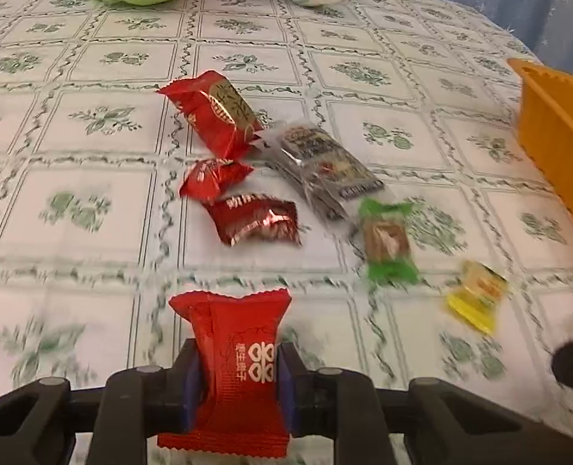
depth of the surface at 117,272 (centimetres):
19.8
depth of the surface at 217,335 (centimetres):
13.8
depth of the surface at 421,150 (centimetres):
30.7
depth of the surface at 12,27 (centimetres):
36.2
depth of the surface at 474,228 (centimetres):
26.0
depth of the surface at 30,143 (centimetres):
24.9
